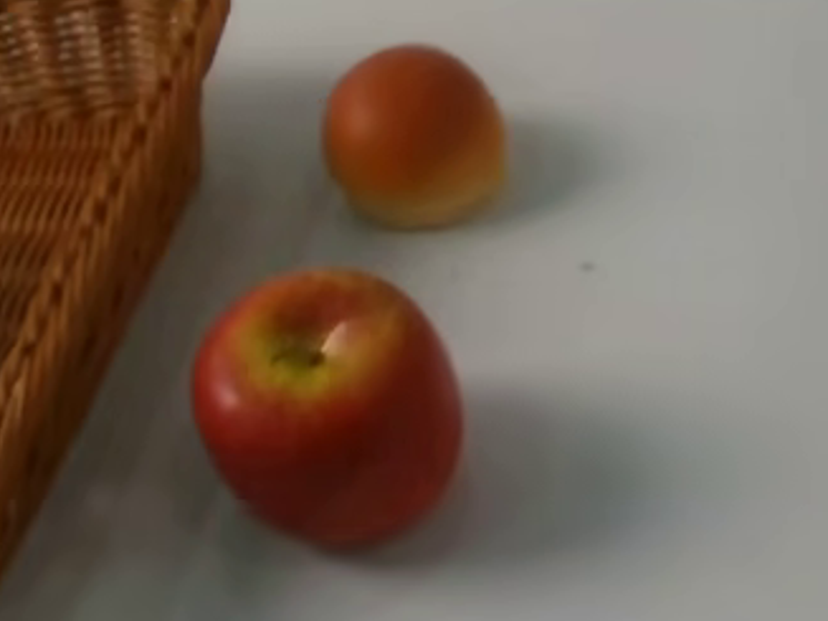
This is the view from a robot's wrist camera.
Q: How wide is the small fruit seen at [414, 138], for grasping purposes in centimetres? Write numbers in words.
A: Seven centimetres
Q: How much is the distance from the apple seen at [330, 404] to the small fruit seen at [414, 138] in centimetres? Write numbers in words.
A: Fifteen centimetres
